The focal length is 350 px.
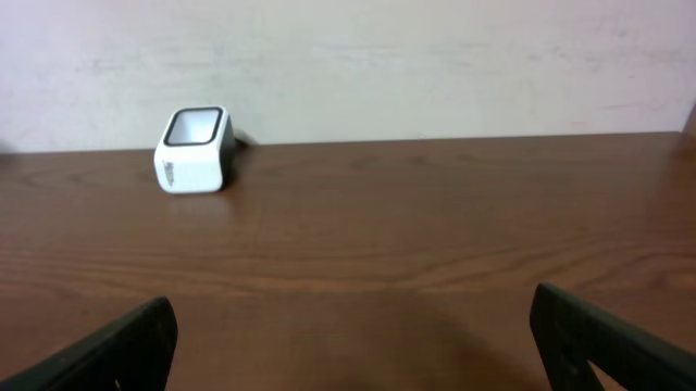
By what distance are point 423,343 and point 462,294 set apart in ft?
0.214

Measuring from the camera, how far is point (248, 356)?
27.2 centimetres

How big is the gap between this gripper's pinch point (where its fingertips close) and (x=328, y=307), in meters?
0.225

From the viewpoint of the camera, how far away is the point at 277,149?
60.4 cm

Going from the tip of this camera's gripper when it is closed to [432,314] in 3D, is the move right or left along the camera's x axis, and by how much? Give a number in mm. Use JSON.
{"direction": "right", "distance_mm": 75}

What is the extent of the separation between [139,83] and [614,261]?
0.676 metres

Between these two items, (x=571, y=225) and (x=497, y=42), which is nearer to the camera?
(x=571, y=225)

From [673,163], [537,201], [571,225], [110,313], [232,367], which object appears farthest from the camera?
[673,163]

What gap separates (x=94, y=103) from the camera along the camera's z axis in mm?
578

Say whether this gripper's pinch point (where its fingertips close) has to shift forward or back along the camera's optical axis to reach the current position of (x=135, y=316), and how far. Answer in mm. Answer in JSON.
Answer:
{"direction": "back", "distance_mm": 17}

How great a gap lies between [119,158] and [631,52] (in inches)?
32.92

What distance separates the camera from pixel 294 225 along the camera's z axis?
41.7 cm

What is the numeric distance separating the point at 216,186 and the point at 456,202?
31.6cm

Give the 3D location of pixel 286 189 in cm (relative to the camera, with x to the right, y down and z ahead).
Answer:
(-8.0, -0.6, 48.7)

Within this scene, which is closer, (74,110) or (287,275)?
(287,275)

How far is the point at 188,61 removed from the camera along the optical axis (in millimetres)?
540

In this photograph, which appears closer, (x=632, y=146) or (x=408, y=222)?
(x=408, y=222)

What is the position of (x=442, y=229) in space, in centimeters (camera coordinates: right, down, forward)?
(10.9, 4.0, 39.7)

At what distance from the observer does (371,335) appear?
0.931 feet

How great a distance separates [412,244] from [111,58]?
532 millimetres

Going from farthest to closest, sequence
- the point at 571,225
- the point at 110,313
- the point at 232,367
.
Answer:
the point at 571,225 → the point at 110,313 → the point at 232,367

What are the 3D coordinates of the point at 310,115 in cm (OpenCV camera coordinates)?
(-5.7, -13.0, 58.4)

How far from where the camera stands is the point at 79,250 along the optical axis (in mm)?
391

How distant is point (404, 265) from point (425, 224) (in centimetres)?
7.4

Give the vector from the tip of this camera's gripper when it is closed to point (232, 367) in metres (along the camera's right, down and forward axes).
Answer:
(-0.085, 0.096, 0.170)

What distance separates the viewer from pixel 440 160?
543 millimetres

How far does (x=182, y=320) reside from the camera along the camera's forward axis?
0.304 m
